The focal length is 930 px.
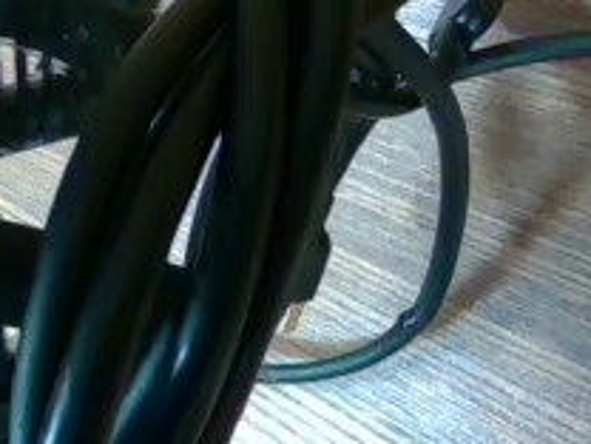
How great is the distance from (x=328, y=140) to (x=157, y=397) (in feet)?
0.09

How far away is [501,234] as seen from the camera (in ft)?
0.80

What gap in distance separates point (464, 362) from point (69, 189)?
191 millimetres

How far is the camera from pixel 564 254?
23.6 centimetres

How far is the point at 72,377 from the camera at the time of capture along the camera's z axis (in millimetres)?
75

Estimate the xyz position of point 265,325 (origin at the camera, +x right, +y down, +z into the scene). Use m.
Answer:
(-0.003, 0.010, 0.090)

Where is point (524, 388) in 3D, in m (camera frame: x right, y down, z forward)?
(0.052, 0.040, 0.247)

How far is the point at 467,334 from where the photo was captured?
0.25 m

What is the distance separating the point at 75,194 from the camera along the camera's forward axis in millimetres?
79

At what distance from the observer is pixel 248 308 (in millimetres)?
87

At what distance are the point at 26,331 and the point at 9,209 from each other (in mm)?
306

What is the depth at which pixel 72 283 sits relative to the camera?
0.08 m

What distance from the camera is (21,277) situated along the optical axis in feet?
0.31

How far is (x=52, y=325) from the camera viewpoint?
76 mm

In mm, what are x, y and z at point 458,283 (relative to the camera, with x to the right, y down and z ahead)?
(39, 15, 252)
